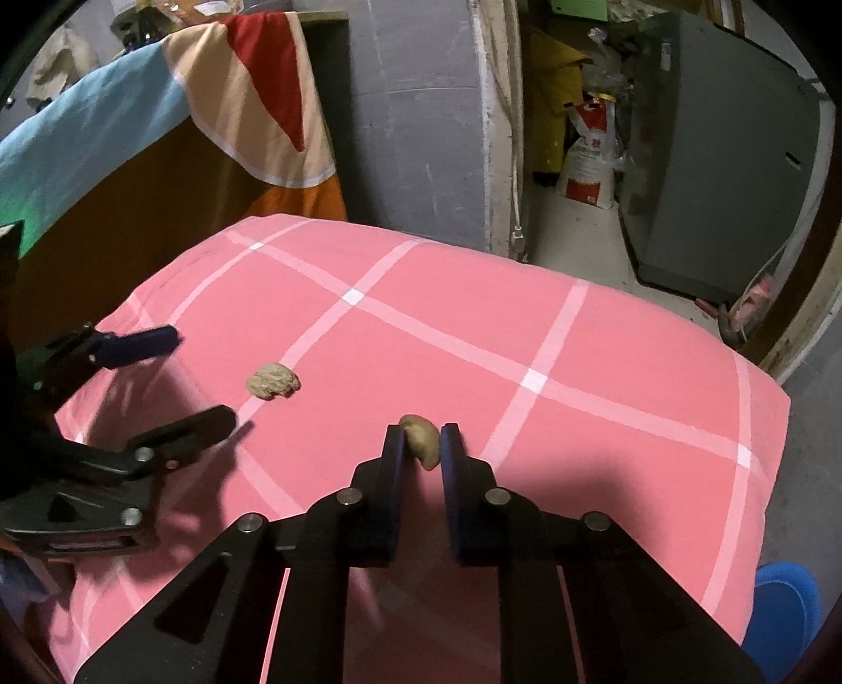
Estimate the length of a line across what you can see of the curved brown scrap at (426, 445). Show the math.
Physical span ≈ 2.3 cm
Edge pixels: (413, 414), (436, 467)
Span in pixels = √((436 - 413)² + (467 - 414)²) = 58 px
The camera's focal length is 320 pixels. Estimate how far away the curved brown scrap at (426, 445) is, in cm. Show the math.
Distance = focal length · physical span / span in pixels = 320 · 2.3 / 58 = 12.7 cm
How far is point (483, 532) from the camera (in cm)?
6.7
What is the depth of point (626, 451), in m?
0.101
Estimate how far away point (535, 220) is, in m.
1.091
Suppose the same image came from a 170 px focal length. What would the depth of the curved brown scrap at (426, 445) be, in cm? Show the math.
Distance = focal length · physical span / span in pixels = 170 · 2.3 / 58 = 6.7 cm
